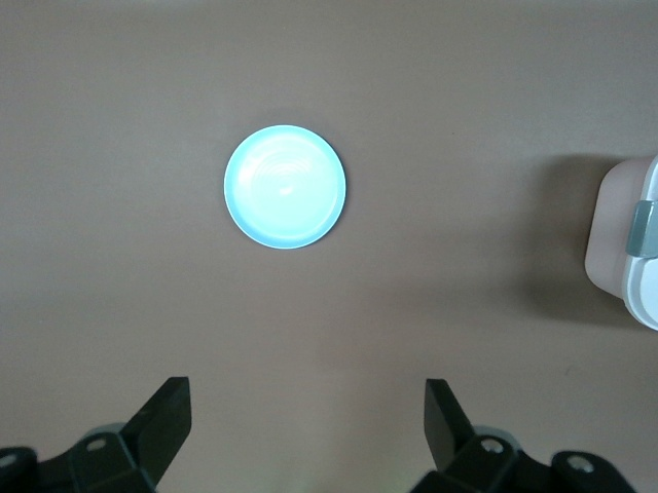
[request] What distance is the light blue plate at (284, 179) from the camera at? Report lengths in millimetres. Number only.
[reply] 609
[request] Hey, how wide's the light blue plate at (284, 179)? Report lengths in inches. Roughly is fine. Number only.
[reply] 7
